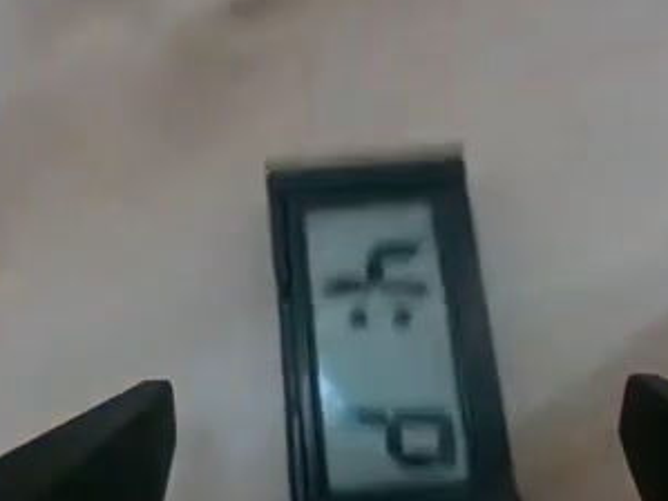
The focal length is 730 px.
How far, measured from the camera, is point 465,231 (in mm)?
117

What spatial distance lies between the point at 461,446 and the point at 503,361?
27 millimetres

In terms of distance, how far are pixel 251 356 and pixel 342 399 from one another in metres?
0.026

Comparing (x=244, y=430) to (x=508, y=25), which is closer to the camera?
(x=244, y=430)

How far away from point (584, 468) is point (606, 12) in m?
0.095

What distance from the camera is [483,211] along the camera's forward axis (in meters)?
0.138

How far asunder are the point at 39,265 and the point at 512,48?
10.3cm

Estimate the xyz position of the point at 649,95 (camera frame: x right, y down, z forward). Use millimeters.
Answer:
(64, -32, 148)

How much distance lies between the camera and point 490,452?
0.105m

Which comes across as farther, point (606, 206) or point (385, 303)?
point (606, 206)

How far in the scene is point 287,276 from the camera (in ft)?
0.379

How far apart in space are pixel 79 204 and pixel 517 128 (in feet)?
0.283

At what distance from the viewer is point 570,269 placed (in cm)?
13.4

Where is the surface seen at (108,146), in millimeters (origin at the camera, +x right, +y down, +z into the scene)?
(-44, -20, 142)

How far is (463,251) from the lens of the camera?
116 millimetres

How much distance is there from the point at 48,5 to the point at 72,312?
2.67 inches

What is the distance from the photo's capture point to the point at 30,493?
6.8cm

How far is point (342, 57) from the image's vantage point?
5.91 inches

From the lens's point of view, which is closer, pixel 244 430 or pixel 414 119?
pixel 244 430

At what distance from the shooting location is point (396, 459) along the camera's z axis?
0.345 ft

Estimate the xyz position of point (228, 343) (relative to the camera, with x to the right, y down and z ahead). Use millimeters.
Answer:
(-19, 17, 129)
